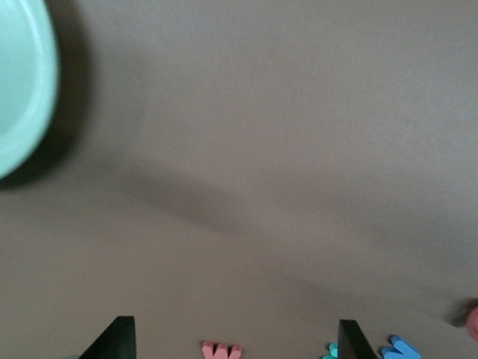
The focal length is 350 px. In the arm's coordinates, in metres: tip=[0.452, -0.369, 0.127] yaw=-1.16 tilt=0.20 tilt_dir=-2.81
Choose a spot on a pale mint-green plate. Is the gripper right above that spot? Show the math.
Pale mint-green plate: pixel (13, 43)
Spot straight below the gripper: (249, 235)
Error right in the image ≈ -0.164 m
Error up in the image ≈ 0.150 m
Image right, in the arm's axes = (cos(yaw), sin(yaw)) = (cos(-1.16), sin(-1.16)) = (0.399, -0.917)
Image up, in the arm's axes = (-sin(yaw), cos(yaw)) = (0.917, 0.399)
Move = error right * image right + error up * image up = -0.164 * (0.399, -0.917) + 0.150 * (0.917, 0.399) = (0.072, 0.210) m
Target = tip + move = (0.452, -0.369) + (0.072, 0.210) = (0.524, -0.159) m
Length of the move = sqrt(0.072^2 + 0.210^2) = 0.222 m
Lined up (within 0.02 m)? 0.222 >= 0.02, so no
